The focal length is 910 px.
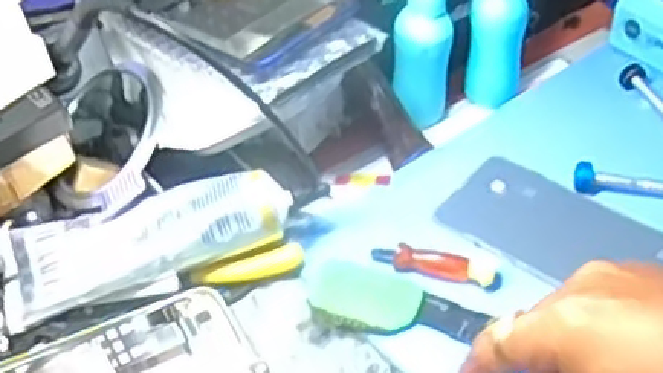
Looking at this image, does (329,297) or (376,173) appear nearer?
(329,297)

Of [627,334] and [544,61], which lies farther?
[544,61]

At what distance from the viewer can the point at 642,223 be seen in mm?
501

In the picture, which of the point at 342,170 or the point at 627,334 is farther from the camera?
the point at 342,170

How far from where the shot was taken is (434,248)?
1.604ft

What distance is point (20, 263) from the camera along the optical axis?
1.519ft

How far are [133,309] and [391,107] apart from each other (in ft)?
0.650

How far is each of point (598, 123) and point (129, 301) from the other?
0.311 metres

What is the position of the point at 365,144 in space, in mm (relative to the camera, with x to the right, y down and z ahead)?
(21, -25, 553)

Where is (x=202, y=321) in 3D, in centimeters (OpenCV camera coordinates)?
(-6.4, 6.7, 44.9)

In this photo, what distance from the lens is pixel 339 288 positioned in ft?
1.535

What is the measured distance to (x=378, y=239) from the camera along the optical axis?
497mm

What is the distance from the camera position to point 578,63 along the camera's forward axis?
0.628 meters

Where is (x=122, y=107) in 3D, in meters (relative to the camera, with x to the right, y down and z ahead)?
(-0.126, -0.047, 0.557)

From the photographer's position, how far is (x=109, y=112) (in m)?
0.552

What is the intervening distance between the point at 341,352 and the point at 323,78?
137mm

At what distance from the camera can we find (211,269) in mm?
471

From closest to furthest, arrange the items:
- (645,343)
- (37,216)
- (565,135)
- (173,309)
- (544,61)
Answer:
(645,343)
(173,309)
(37,216)
(565,135)
(544,61)

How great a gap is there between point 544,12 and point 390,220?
0.230 metres

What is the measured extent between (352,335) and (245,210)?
84mm

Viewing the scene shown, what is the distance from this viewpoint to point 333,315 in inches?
17.97

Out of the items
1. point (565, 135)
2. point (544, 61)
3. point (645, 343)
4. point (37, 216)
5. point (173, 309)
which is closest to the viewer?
point (645, 343)

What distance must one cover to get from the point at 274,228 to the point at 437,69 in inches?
6.51
